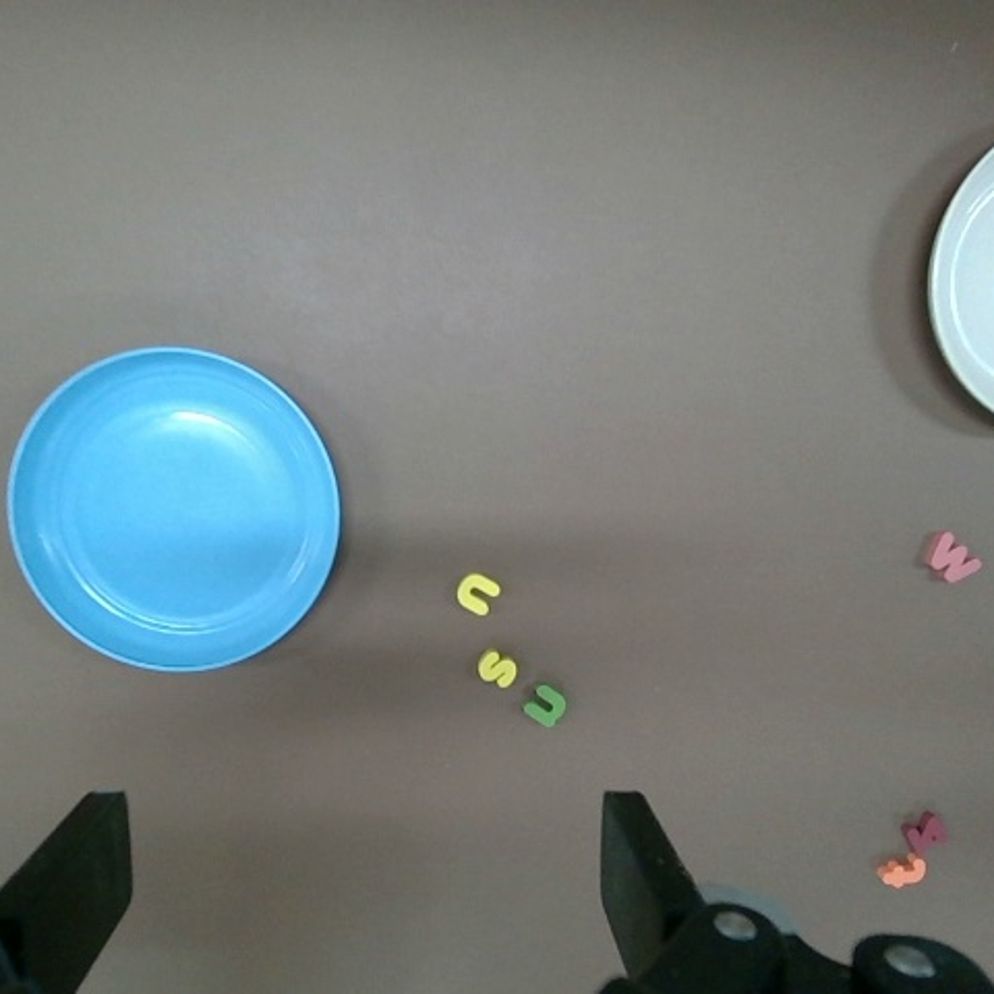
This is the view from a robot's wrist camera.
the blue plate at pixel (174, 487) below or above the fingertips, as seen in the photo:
above
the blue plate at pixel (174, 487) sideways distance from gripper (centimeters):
left 14
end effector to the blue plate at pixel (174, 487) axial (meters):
0.34
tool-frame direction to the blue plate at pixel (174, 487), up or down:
up
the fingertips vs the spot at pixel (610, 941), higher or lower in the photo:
higher
